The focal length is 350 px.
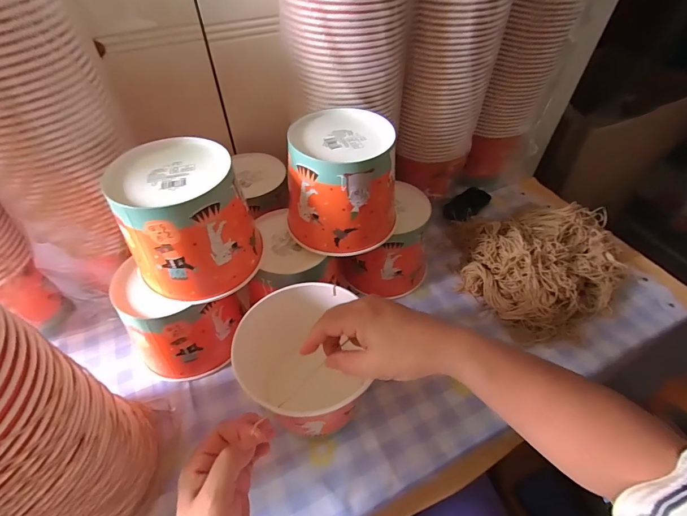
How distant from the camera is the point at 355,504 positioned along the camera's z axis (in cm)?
40.4

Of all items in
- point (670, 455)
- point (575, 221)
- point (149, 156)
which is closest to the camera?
point (670, 455)

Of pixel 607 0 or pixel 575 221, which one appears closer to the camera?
pixel 575 221

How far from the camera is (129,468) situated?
0.372 m

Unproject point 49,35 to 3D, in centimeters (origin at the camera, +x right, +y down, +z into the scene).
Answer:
(-27.4, -20.8, 33.1)

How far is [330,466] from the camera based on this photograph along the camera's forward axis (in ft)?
1.411

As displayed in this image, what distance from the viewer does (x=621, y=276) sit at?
0.584 meters

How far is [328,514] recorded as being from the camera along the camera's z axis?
0.399m

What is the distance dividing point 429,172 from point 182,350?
0.507 meters

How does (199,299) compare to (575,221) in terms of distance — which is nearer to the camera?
(199,299)

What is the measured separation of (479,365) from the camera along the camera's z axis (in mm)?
281

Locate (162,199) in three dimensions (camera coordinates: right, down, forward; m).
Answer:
(-0.185, -0.060, 0.364)

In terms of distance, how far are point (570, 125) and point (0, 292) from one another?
137.2cm

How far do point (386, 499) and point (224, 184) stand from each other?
0.399 m

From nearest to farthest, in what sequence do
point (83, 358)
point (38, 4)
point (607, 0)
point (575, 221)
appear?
1. point (38, 4)
2. point (83, 358)
3. point (575, 221)
4. point (607, 0)

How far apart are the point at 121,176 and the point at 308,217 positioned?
213mm

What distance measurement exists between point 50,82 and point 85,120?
46 mm

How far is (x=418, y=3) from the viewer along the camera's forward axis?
464 millimetres

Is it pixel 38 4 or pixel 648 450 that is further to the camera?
pixel 38 4

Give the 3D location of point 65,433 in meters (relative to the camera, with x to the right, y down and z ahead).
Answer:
(-0.230, 0.145, 0.294)

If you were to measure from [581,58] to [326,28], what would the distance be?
0.817 m

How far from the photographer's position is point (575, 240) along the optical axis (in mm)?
643

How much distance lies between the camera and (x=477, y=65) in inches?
20.33
